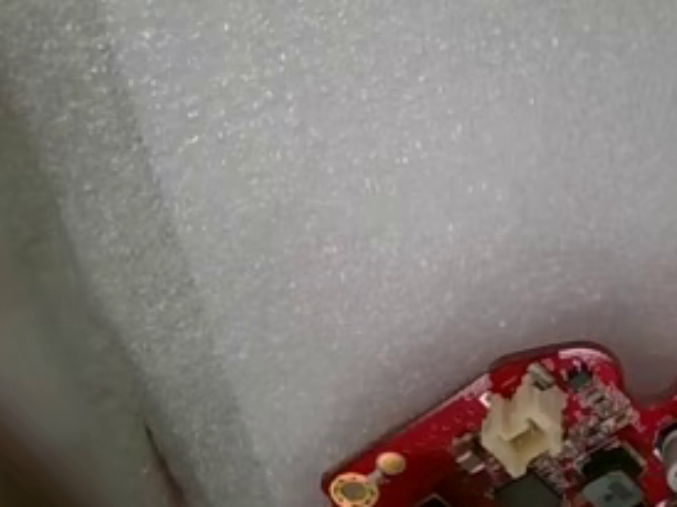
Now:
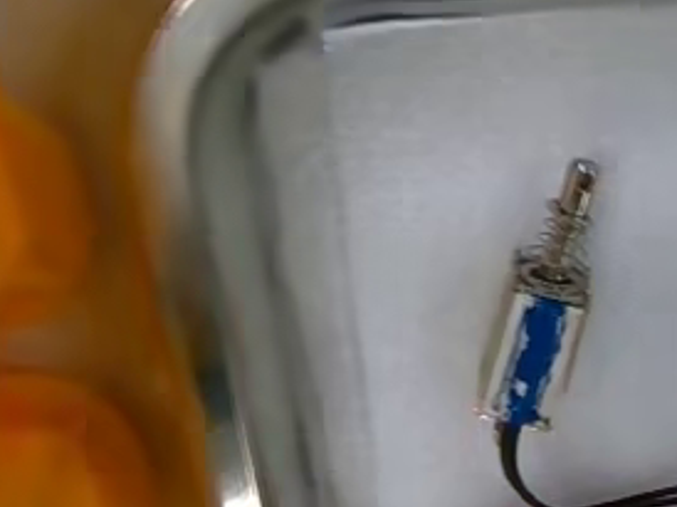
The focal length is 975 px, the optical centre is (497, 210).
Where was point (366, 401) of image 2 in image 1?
[146, 163]
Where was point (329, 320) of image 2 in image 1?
[35, 1]
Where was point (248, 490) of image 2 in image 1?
out of view
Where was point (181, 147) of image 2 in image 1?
out of view
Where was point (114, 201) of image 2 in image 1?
out of view
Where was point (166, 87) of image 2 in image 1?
out of view
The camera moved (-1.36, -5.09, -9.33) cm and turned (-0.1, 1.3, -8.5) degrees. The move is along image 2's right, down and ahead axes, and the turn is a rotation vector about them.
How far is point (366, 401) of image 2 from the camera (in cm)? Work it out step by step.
Same point in image 1: (146, 163)
Lens distortion: small
Without the rotation = (146, 163) rotated by (0.1, -1.3, 8.5) degrees = (132, 107)
Disparity in y = 107 − 401 = -294 px
Pixels from centre = 107 − 210 = -103 px
Depth = (focal length × move down − pixels from centre × move ahead) / disparity = (975 × (-5.09) − (-103) × (-9.33)) / (-294) = (-4962.75 − 960.99) / (-294) = -5923.74 / (-294) = 20.1 cm
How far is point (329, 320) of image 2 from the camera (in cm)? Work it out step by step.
Same point in image 1: (35, 1)
Lens distortion: small
Without the rotation = (35, 1) rotated by (0.1, -1.3, 8.5) degrees = (44, -71)
Disparity in y = -71 − 320 = -391 px
Pixels from centre = -71 − 210 = -281 px
Depth = (focal length × move down − pixels from centre × move ahead) / disparity = (975 × (-5.09) − (-281) × (-9.33)) / (-391) = (-4962.75 − 2621.73) / (-391) = -7584.48 / (-391) = 19.4 cm
